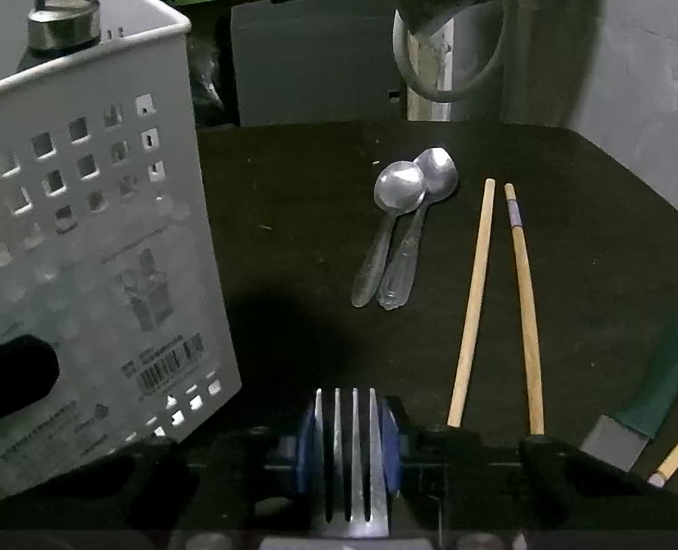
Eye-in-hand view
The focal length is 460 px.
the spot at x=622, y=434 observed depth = 6.0 in.
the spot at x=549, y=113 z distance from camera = 21.1 in.
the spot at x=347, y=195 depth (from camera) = 13.1 in.
